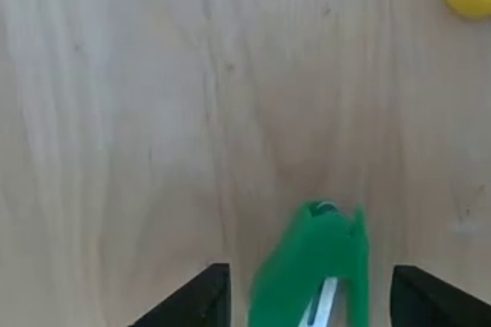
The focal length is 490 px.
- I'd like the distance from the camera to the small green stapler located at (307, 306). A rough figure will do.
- 5 in
